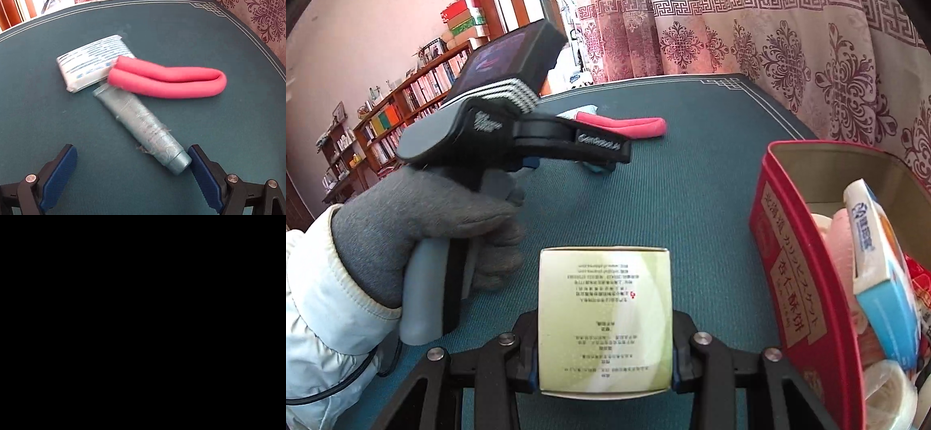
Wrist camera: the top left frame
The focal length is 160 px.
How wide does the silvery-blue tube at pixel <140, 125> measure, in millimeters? Around 23 millimeters, I'd say.
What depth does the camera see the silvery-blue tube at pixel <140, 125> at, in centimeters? I'd estimate 11.7 centimeters.
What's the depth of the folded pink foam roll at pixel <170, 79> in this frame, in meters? Estimated at 0.139 meters.
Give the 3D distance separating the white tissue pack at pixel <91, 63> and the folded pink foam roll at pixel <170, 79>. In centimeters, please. That's roughly 7.6 centimeters.
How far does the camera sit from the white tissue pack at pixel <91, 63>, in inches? Roughly 5.6 inches.
